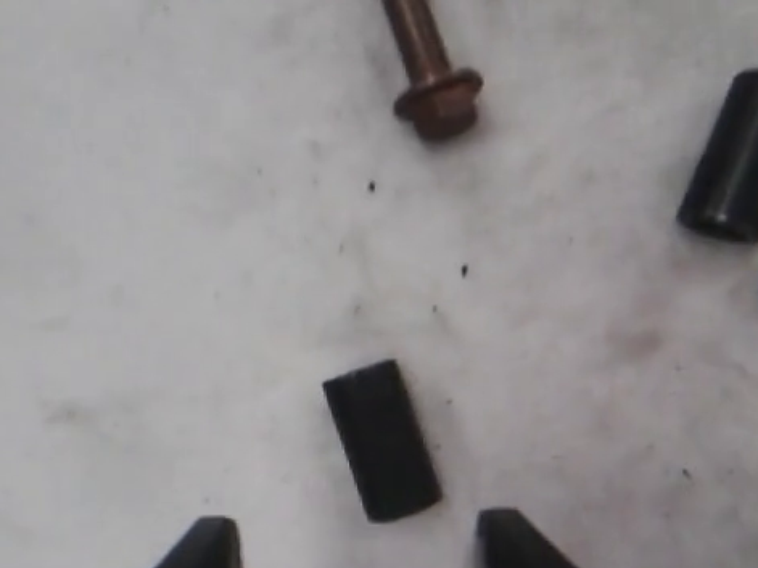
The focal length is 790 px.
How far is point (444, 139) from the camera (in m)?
0.183
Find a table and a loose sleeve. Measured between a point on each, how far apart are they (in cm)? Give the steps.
Table: pixel (66, 240), depth ≈ 19.5 cm
Loose sleeve: pixel (383, 436), depth ≈ 17.1 cm
Offset in the image plane ≈ 8.9 cm
Depth offset = 19.5 − 17.1 = 2.4 cm
Distance = √(offset in the image plane² + depth offset²) = √(8.9² + 2.4²) = 9.2 cm
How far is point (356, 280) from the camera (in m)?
0.187
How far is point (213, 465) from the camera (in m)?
0.191
